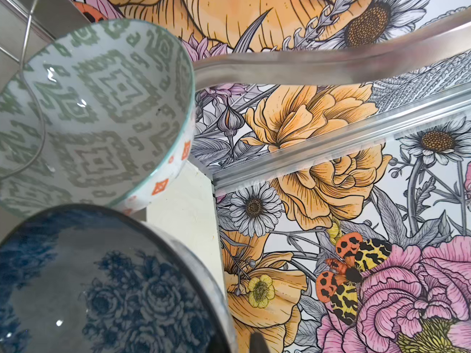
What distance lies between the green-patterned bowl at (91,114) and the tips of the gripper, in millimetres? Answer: 166 millimetres
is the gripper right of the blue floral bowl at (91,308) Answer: Yes
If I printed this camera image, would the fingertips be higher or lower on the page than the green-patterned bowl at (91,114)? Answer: Lower
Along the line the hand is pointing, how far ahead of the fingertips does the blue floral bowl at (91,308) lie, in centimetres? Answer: 3.0 centimetres
